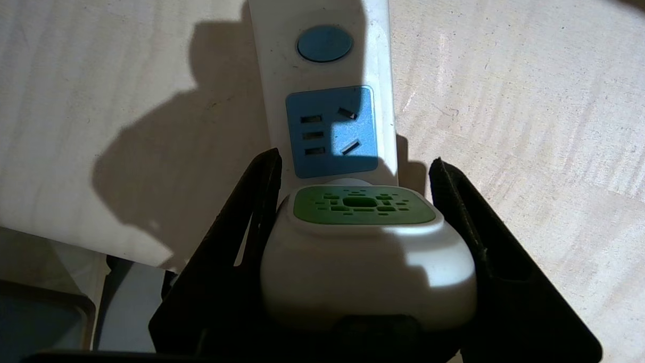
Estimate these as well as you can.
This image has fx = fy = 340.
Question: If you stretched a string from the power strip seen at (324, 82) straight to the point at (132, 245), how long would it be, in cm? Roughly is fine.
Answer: I'd say 13 cm.

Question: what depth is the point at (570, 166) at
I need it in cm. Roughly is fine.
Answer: That's 15 cm.

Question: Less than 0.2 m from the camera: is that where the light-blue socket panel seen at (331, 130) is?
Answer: Yes.

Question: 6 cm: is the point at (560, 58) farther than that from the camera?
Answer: Yes.

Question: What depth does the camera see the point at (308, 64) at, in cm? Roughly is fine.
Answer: Its depth is about 12 cm.

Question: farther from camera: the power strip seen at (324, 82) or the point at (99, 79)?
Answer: The point at (99, 79), it's more distant.

